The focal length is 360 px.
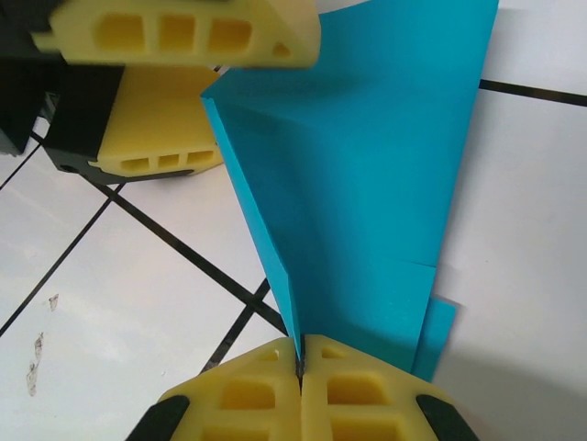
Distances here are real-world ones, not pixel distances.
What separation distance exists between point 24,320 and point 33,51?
0.131 m

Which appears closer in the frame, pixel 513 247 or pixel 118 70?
pixel 513 247

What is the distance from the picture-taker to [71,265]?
0.525 ft

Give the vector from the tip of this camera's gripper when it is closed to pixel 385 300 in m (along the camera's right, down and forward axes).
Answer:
(0.022, -0.015, 0.000)

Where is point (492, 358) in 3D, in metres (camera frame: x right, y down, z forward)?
(0.046, 0.031, 0.084)

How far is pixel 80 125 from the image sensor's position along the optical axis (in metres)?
0.120

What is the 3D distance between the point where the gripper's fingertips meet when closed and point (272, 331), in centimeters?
1.8

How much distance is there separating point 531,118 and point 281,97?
79 mm

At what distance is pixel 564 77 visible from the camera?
0.109m

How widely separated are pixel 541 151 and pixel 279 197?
76 millimetres

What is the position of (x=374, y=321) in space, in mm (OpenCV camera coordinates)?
(21, 25, 92)

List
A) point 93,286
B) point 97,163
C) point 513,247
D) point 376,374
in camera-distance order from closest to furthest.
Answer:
point 376,374, point 513,247, point 97,163, point 93,286

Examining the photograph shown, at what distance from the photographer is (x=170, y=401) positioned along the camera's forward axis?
6.3 centimetres

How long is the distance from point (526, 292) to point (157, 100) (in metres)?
0.130

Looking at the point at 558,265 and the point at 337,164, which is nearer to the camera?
the point at 558,265

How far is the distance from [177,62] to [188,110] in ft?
0.175

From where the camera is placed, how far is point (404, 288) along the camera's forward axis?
93 mm

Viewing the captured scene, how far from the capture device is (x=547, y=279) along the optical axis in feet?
0.284

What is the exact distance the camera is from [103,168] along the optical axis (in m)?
0.125

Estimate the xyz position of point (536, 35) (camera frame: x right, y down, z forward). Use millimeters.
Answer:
(81, -63, 119)

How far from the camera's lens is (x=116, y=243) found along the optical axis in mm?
154

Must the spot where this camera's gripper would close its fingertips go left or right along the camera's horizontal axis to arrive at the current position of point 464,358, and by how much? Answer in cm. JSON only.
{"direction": "right", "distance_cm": 3.9}

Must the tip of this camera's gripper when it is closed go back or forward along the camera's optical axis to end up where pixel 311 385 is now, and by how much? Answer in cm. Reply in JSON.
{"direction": "back", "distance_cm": 2.6}

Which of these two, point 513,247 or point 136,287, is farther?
point 136,287

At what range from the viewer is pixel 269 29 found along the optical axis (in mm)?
79

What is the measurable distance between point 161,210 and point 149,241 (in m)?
0.014

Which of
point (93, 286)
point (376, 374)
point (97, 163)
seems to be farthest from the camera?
point (93, 286)
